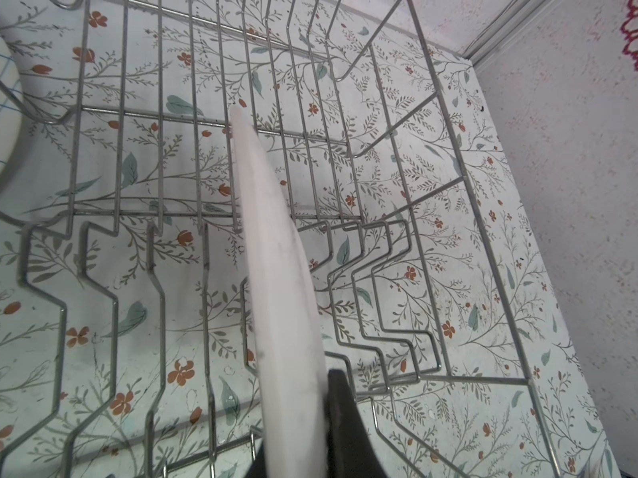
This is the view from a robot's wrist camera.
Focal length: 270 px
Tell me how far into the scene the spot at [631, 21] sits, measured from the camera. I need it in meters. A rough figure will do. 0.39 m
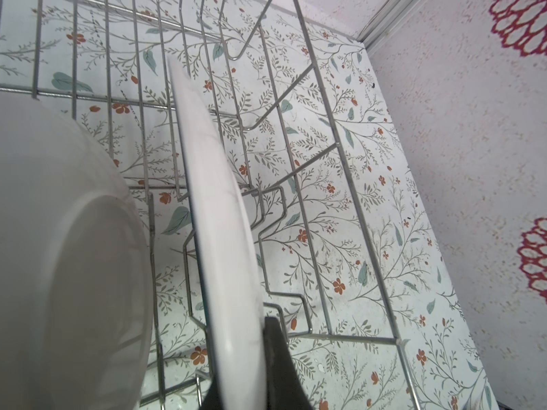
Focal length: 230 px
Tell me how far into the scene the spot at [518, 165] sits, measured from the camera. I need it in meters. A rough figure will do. 0.40 m
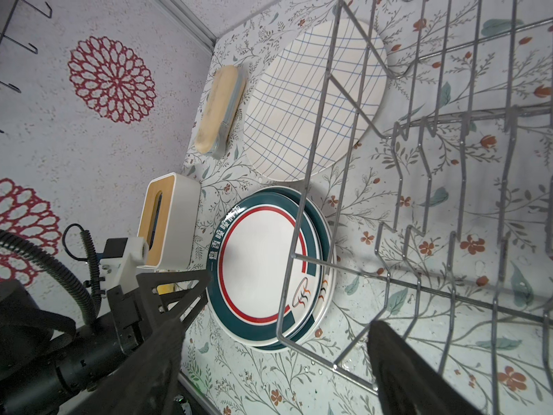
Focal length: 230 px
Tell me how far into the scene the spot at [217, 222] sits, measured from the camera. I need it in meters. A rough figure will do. 0.44 m
